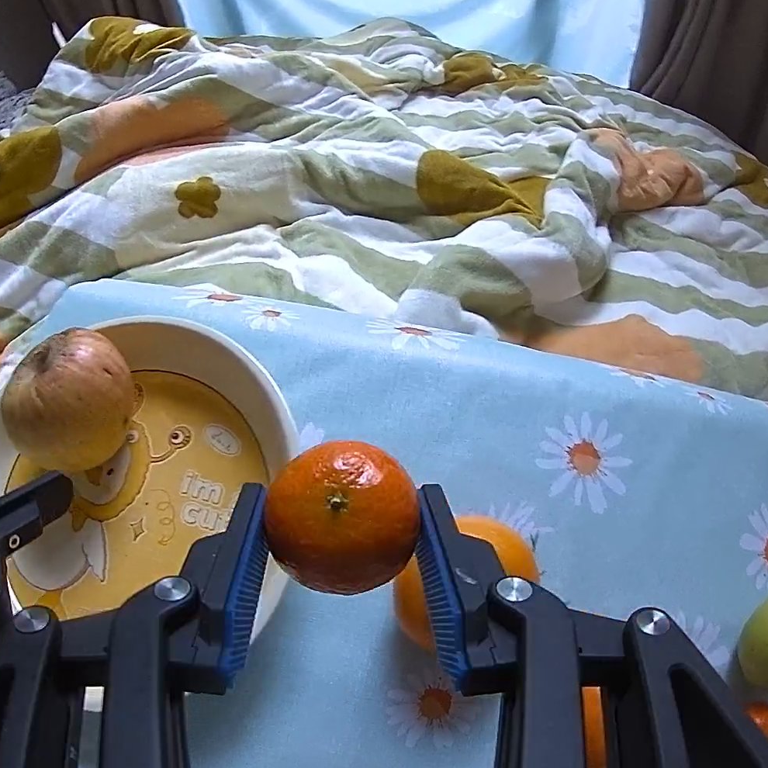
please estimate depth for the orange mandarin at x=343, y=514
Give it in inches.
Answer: 3.8 inches.
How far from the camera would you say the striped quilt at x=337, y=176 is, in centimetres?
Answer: 59.8 centimetres.
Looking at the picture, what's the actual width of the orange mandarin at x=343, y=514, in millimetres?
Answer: 34 millimetres.
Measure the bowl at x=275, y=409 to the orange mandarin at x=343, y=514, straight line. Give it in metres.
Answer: 0.118 metres.
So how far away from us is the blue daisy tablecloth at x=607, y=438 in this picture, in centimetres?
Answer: 22.6 centimetres.
